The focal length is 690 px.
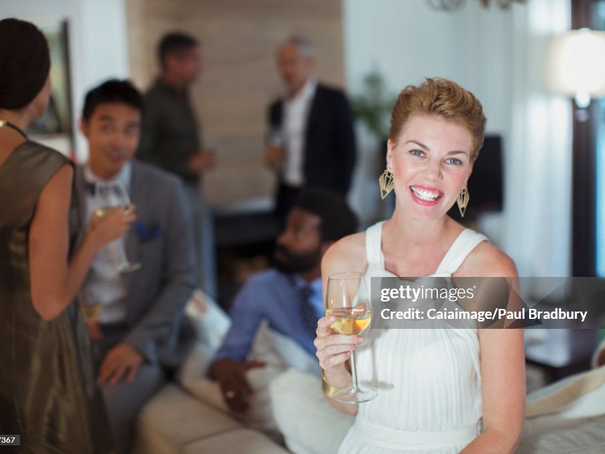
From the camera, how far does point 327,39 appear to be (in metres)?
4.75

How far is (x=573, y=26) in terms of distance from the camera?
14.4ft

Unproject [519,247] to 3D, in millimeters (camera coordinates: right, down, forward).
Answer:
(1492, 140, 4774)

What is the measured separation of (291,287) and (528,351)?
3.78 ft

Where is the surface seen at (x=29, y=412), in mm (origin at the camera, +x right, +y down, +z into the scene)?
(-590, 401, 1502)

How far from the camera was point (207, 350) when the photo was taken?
2.46 metres

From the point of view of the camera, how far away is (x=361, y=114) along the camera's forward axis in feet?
15.7

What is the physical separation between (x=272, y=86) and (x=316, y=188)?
2.35m

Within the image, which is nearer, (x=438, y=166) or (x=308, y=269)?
(x=438, y=166)

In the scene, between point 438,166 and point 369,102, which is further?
point 369,102

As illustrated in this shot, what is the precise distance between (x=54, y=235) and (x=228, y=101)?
10.3 feet

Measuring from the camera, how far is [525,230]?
471 cm

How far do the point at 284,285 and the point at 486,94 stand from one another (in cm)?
330

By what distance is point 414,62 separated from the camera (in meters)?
5.23

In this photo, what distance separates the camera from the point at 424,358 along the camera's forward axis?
51.5 inches

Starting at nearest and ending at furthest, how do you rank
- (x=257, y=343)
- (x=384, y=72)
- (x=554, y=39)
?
(x=257, y=343) → (x=554, y=39) → (x=384, y=72)

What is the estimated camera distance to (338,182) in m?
3.83

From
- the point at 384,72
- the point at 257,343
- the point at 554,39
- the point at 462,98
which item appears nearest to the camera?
the point at 462,98

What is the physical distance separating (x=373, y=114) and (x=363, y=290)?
3.68 metres

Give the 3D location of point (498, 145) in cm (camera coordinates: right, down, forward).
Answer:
(127, -53, 452)

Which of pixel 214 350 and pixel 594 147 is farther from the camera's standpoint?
pixel 594 147

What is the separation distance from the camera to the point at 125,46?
3.96 m

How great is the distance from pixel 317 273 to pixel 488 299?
1059mm
